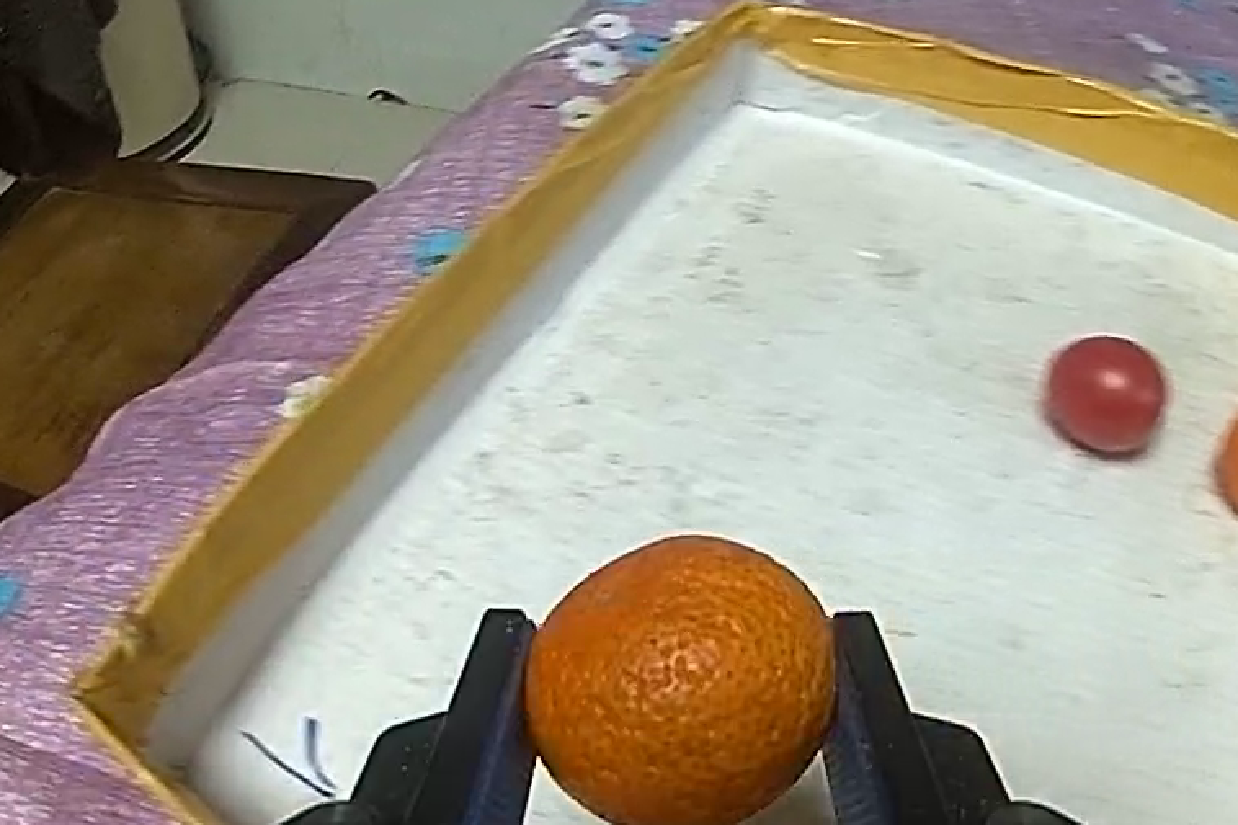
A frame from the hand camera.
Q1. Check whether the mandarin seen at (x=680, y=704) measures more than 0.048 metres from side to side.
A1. no

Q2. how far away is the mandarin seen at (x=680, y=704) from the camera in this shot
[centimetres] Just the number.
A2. 9.5

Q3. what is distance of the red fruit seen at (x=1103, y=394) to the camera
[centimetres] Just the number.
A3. 22.7

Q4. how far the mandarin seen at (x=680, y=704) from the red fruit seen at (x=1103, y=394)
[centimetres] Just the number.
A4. 16.9

